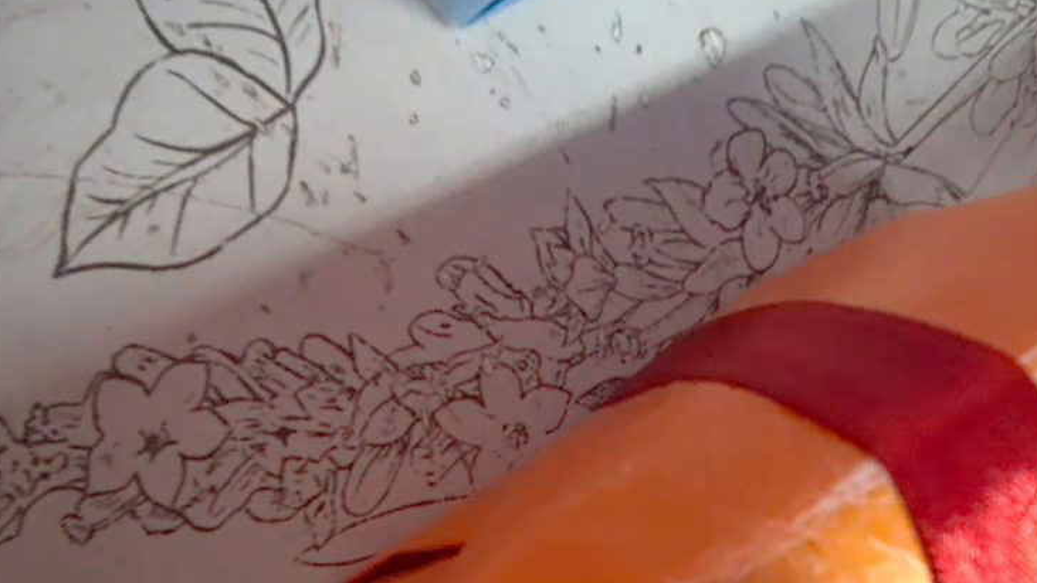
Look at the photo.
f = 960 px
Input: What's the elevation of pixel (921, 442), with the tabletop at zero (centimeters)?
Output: 8.0 cm.
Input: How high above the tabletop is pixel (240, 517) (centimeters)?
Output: 0.0 cm.
